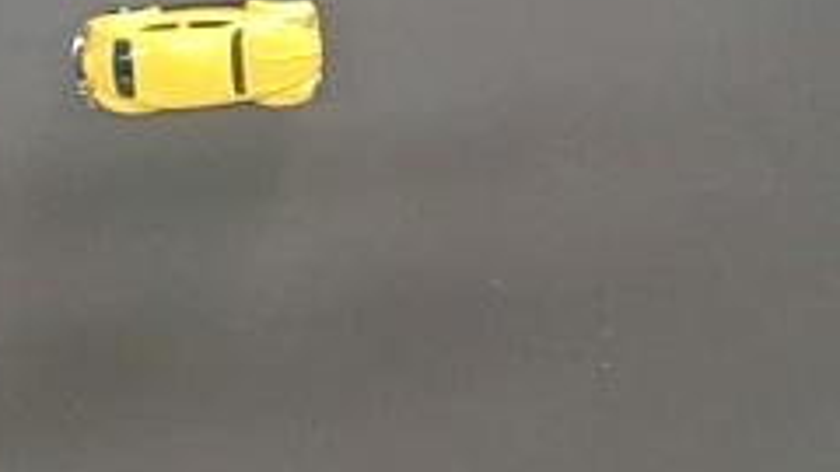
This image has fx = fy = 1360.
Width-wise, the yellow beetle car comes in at 5 cm.
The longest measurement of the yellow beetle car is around 11 cm.
